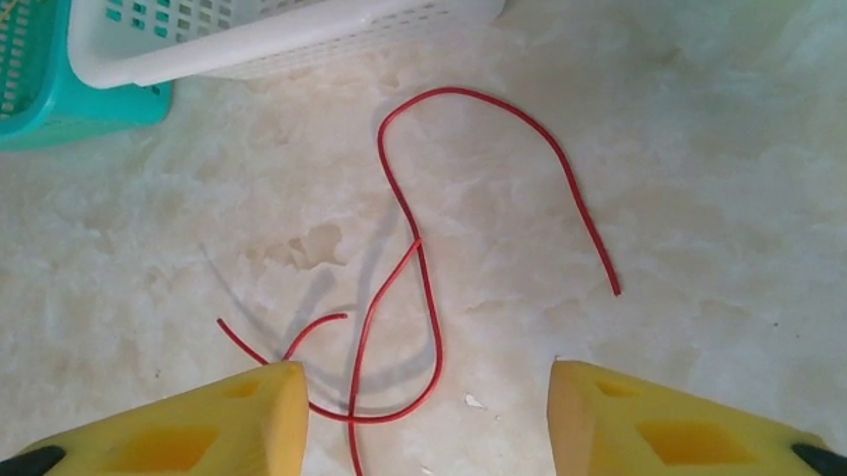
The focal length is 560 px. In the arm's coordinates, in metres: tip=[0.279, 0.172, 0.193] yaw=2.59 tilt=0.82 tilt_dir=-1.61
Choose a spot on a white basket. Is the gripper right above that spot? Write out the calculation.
White basket: at (173, 2)
Spot straight below the gripper: (615, 341)
Gap right in the image ≈ -0.245 m
Gap up in the image ≈ 0.210 m
Image right, in the arm's axes = (cos(yaw), sin(yaw)) = (cos(2.59), sin(2.59)) = (-0.852, 0.524)
Image up, in the arm's axes = (-sin(yaw), cos(yaw)) = (-0.524, -0.852)
Move = gap right · image right + gap up · image up = -0.245 · (-0.852, 0.524) + 0.210 · (-0.524, -0.852) = (0.099, -0.307) m
Target = tip + move = (0.279, 0.172) + (0.099, -0.307) = (0.378, -0.135) m
Distance to move = √(0.099² + (-0.307)²) = 0.323 m
Lined up (within 0.02 m)? 0.323 ≥ 0.02, so no
